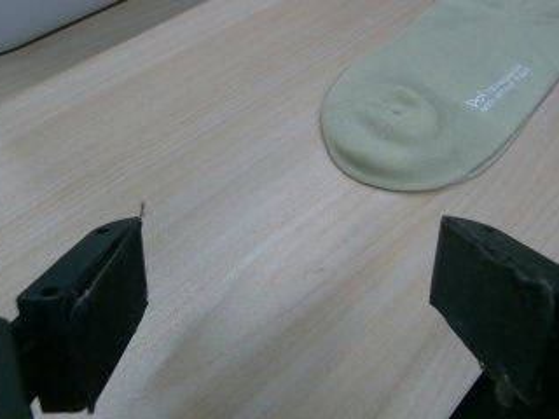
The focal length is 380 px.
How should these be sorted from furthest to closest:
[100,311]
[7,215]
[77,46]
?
[77,46], [7,215], [100,311]

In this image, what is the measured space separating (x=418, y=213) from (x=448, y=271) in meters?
0.066

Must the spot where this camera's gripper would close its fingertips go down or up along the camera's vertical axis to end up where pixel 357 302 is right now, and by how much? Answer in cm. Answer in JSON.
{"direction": "down", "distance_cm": 2.5}

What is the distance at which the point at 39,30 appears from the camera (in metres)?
0.187

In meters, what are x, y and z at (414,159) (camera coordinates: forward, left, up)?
(0.168, -0.059, 0.022)

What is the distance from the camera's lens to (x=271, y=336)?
124mm

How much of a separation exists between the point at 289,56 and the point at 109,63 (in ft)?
0.302

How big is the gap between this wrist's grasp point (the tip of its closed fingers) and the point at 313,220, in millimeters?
35

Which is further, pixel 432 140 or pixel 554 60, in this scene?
pixel 554 60

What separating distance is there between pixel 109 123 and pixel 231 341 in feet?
0.365

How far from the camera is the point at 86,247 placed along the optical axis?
77 mm

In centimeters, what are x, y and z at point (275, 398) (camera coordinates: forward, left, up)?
(11.4, 0.1, -5.7)

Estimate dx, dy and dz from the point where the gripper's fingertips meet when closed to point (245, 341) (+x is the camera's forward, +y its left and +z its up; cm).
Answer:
(0.8, 1.5, -3.5)

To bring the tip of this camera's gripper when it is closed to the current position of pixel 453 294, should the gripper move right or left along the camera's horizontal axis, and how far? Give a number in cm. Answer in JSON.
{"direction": "right", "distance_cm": 3.6}

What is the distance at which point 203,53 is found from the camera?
0.196 metres

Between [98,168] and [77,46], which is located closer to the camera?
[98,168]

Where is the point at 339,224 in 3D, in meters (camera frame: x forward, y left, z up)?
(0.148, -0.023, -0.006)

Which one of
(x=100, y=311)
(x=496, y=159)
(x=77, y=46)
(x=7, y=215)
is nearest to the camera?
(x=100, y=311)

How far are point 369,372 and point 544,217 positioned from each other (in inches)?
3.91

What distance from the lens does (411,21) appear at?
0.224m

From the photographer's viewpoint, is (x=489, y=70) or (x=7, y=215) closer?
(x=7, y=215)

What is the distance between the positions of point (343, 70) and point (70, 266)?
0.167 m

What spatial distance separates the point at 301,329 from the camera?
12.6 cm

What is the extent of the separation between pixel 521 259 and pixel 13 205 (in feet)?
0.538

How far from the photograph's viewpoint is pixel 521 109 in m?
0.190

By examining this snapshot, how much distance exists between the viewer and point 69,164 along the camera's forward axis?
15.3 centimetres

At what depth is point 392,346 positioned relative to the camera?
0.125 m
